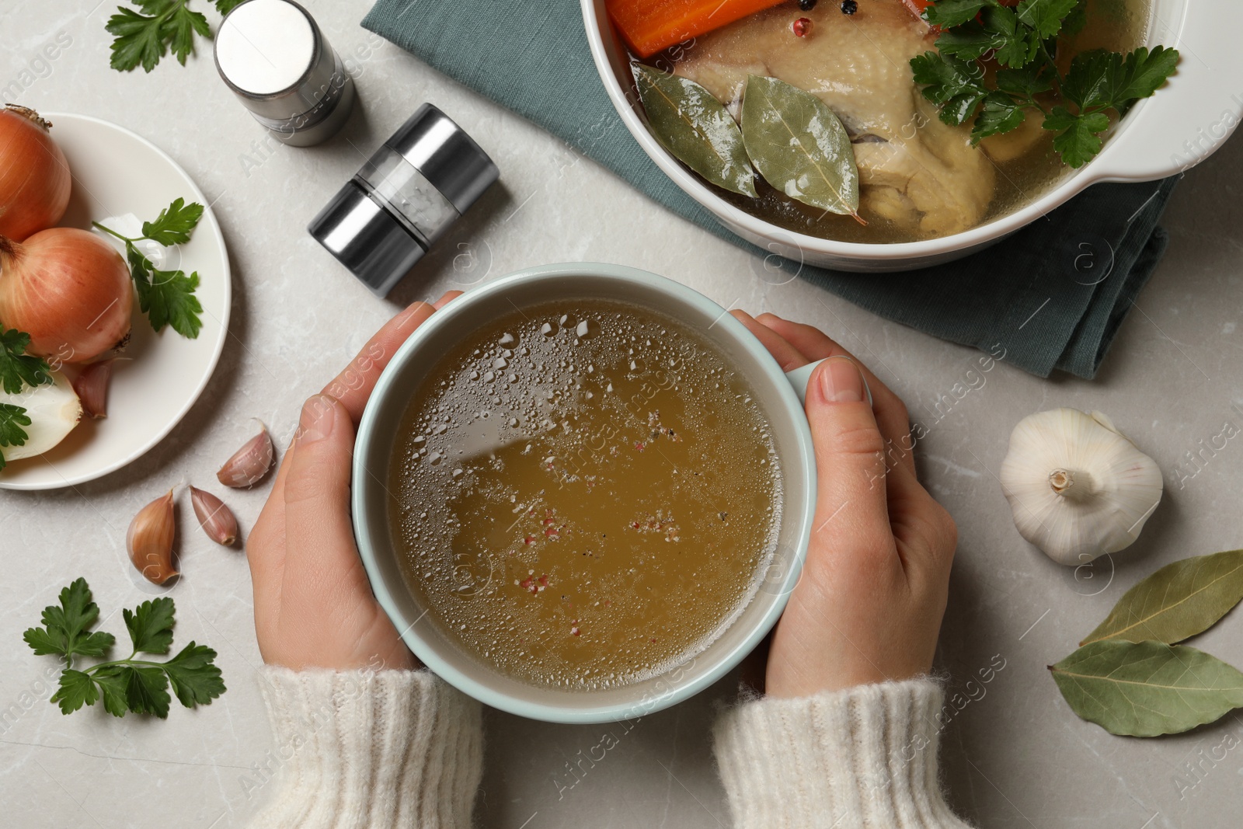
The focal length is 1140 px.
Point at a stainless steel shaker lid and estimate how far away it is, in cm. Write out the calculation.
Pixel: (366, 238)
Endpoints: (327, 204), (404, 275)
Size in the image = sqrt((404 - 327)**2 + (275 - 204)**2) = 105 px
True size ~ 3.7 cm
Distance = focal length * true size / size in the image = 1140 * 3.7 / 105 = 40.2 cm
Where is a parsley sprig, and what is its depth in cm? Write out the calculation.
Pixel: (130, 670)
Endpoints: (30, 628), (224, 690)
Size in the image = sqrt((224 - 30)**2 + (690 - 628)**2) = 204 px
True size ~ 7.5 cm
Distance = focal length * true size / size in the image = 1140 * 7.5 / 204 = 41.9 cm
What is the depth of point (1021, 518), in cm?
40.4
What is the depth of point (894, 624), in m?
0.358
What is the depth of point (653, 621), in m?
0.334
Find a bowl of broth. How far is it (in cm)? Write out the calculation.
Pixel: (583, 491)
Endpoints: (363, 559), (807, 424)
Size in the image = sqrt((807 - 363)**2 + (559 - 424)**2) = 464 px
True size ~ 13.6 cm
Distance = focal length * true size / size in the image = 1140 * 13.6 / 464 = 33.4 cm
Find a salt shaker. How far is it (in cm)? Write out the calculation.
Pixel: (404, 198)
Endpoints: (342, 262), (466, 136)
Size in the image = sqrt((466 - 342)**2 + (262 - 136)**2) = 177 px
True size ~ 6.3 cm
Distance = focal length * true size / size in the image = 1140 * 6.3 / 177 = 40.6 cm
